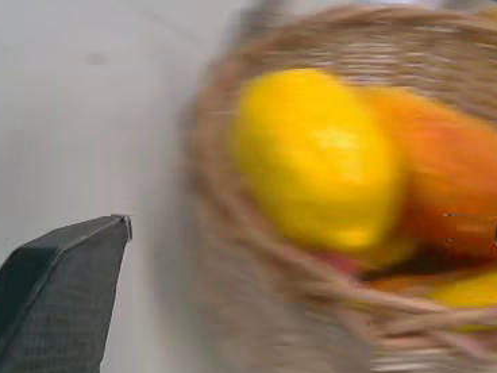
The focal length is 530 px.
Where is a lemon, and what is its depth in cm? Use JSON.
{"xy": [318, 161], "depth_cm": 18.1}
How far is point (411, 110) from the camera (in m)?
0.218
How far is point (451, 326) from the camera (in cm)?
15.0
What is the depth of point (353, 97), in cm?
20.5
